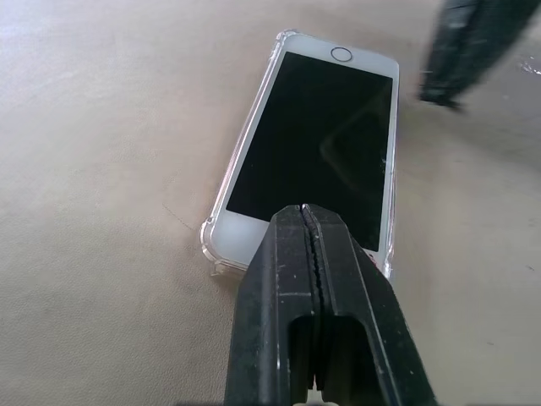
<question>Verify: the surface at column 434, row 326 has smaller depth from the camera than the surface at column 241, row 80.</question>
<answer>Yes</answer>
<question>Verify: the surface at column 407, row 105 has smaller depth from the camera than the surface at column 334, row 319.</question>
<answer>No</answer>
<question>the camera and the surface at column 378, row 81 less than 10 inches apart?</question>
<answer>Yes</answer>
<question>I'd like the distance from the camera to the surface at column 93, row 52. [inches] Leave out the unit.</question>
<answer>6.1</answer>
<question>If I drew a straight line from the surface at column 334, row 319 to the surface at column 241, row 80, how long would it be? [inches] Leave out the unit.</question>
<answer>5.0</answer>
<question>Tell me the distance from the viewpoint to the surface at column 172, row 100. [inches] Leave out the unit.</question>
<answer>5.6</answer>
<question>The surface at column 378, row 81 to the surface at column 434, row 326, how far? [inches] Leave out the unit.</question>
<answer>4.1</answer>
<question>Give me the direct distance from the surface at column 172, row 100 to the surface at column 93, row 52. [inches] Leave out the unit.</question>
<answer>2.0</answer>
